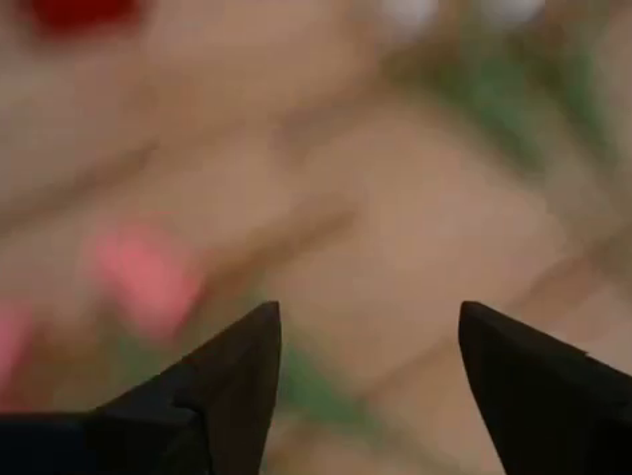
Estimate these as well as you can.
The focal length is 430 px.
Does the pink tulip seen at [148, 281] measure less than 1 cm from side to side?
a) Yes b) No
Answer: b) No
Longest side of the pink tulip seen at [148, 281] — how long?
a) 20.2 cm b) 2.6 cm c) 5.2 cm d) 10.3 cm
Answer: c) 5.2 cm
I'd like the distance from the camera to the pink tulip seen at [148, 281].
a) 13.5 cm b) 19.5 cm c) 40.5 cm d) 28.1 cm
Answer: b) 19.5 cm
